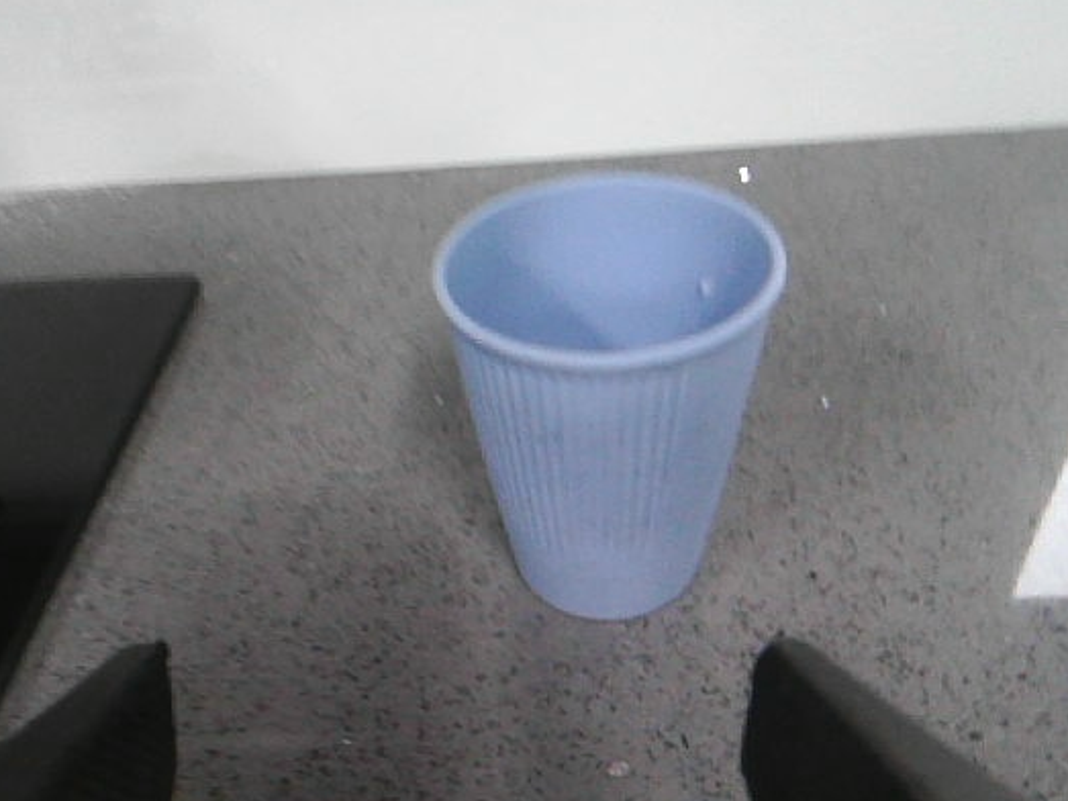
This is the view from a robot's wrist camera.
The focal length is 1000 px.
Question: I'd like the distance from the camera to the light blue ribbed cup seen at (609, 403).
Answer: 0.212 m.

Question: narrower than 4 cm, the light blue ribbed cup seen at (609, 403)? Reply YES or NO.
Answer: NO.

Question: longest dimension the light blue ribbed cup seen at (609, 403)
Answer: 0.114 m.

